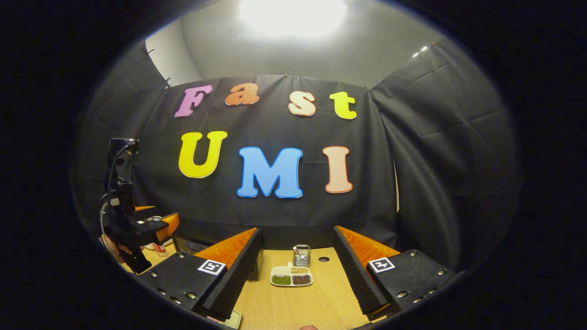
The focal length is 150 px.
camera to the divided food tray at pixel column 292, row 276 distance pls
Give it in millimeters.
406 mm
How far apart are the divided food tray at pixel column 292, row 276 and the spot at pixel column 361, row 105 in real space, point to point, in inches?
52.3 in
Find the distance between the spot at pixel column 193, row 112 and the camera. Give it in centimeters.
83.7 cm
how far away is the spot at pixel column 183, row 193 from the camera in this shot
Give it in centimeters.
69.6 cm
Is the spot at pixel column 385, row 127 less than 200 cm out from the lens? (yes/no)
Yes
